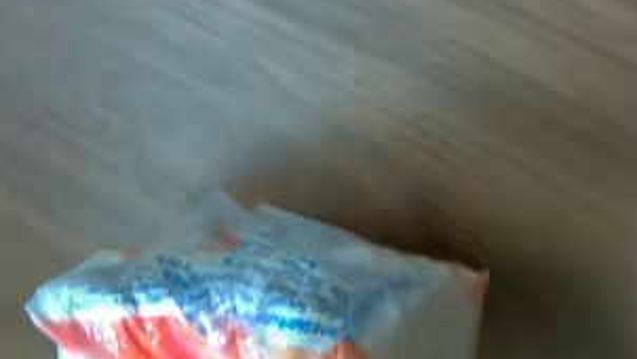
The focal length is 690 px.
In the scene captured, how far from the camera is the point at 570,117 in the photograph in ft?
0.29

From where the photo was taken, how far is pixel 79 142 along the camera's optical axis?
13.5 centimetres

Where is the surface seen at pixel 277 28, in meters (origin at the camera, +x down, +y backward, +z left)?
(-0.022, -0.103, 0.006)

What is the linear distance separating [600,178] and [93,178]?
95 mm

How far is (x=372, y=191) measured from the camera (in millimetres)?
107

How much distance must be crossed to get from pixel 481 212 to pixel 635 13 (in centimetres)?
3.4

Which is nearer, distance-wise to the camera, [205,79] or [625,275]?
[625,275]

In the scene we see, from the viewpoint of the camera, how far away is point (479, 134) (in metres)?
0.09

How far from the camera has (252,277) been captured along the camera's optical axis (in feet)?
0.26

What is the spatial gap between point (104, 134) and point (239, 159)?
3.0cm

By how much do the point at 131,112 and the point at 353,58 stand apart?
4.6 centimetres

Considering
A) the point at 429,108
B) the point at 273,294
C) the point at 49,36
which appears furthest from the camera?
the point at 49,36

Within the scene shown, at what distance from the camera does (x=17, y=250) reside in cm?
16.1

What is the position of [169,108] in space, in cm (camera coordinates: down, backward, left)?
(-1.2, -12.0, 2.5)

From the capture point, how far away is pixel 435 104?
0.314 feet

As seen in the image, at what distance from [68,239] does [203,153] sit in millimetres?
49

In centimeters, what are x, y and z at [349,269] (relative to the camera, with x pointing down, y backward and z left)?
(1.1, -8.1, -0.4)

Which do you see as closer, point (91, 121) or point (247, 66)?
point (247, 66)

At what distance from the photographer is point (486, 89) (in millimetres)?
91

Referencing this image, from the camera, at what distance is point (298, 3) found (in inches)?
3.92

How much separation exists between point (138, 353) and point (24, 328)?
103mm

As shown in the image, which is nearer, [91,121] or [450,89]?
[450,89]

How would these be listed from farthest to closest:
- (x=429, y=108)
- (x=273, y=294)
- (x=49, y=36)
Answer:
(x=49, y=36) → (x=429, y=108) → (x=273, y=294)
